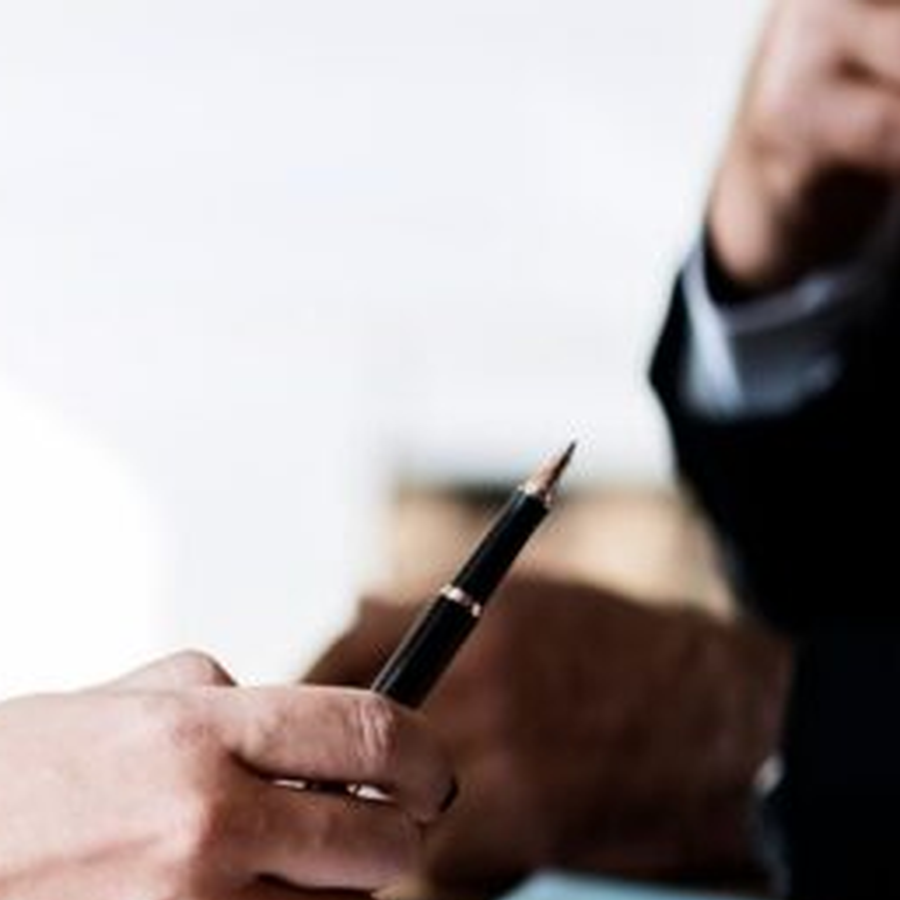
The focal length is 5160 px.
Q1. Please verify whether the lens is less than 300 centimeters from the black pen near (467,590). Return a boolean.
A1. true

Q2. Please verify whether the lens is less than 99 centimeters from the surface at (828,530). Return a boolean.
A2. false

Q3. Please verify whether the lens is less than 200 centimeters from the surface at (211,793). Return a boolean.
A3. true

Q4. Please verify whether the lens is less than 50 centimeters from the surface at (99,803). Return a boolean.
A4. false

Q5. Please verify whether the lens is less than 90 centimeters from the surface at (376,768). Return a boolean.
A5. false

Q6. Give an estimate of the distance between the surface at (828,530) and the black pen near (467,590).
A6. 800 millimeters

